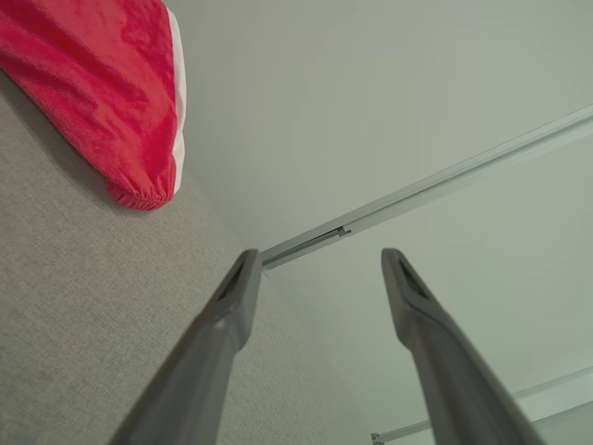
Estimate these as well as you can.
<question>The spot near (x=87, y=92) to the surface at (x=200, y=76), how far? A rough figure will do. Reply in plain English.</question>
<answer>The spot near (x=87, y=92) and the surface at (x=200, y=76) are 424 mm apart.</answer>
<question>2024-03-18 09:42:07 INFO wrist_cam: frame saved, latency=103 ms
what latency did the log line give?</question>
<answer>103 ms</answer>
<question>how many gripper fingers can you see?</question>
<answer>two</answer>
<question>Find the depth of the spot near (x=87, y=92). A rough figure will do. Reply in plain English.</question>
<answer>The camera's distance to the spot near (x=87, y=92) comes out to 219 mm.</answer>
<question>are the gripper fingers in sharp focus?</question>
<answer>no, they look a bit soft and blurry up close.</answer>
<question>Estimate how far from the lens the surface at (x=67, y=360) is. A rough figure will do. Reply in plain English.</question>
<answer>The estimated depth of the surface at (x=67, y=360) from the camera is 180 mm.</answer>
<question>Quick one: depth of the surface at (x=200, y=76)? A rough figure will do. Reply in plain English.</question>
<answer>Looking through the camera, the surface at (x=200, y=76) is about 596 mm away.</answer>
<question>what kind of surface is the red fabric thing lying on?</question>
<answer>a greyish, carpet-like floor</answer>
